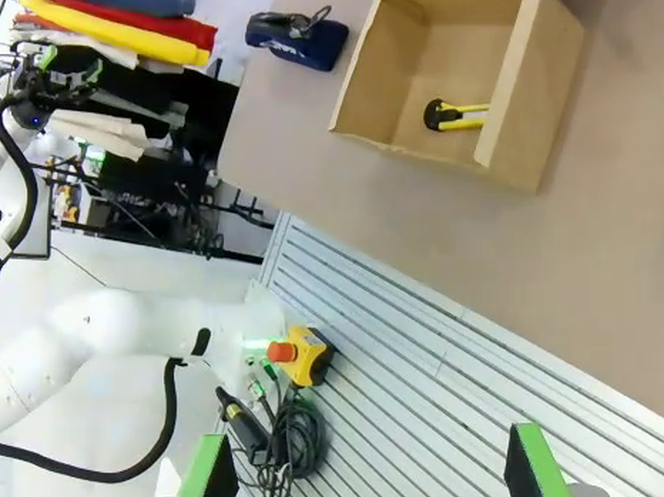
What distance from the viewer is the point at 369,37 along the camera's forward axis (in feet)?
1.895

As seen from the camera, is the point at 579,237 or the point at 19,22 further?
the point at 19,22

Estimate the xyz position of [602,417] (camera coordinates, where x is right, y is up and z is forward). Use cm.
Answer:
(29.5, -18.2, 49.0)

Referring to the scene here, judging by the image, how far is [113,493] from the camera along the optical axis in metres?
1.665

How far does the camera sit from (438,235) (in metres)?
0.555

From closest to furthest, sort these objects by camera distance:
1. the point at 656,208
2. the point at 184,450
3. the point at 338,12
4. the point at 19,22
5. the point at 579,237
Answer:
the point at 656,208 → the point at 579,237 → the point at 338,12 → the point at 184,450 → the point at 19,22

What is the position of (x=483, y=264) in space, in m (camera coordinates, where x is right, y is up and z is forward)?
(0.151, -0.014, 0.500)

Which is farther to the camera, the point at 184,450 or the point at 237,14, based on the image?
the point at 237,14

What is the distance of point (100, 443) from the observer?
1.388m

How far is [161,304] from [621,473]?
2.368 feet

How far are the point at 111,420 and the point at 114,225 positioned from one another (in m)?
2.166

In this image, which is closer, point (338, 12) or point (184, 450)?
point (338, 12)

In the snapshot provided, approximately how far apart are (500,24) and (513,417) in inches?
18.23

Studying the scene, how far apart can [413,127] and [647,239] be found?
32.0cm

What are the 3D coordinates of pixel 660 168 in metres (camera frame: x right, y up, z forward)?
(0.272, 0.072, 0.368)

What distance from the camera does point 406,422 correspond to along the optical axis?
2.336ft

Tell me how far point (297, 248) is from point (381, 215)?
0.389m

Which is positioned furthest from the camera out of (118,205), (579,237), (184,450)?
(118,205)

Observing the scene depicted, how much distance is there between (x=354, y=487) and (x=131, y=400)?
91.1 centimetres

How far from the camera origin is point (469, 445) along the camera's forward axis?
0.621 m

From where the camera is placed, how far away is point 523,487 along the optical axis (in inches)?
4.42

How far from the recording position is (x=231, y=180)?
3.177ft

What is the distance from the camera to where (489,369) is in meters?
0.620
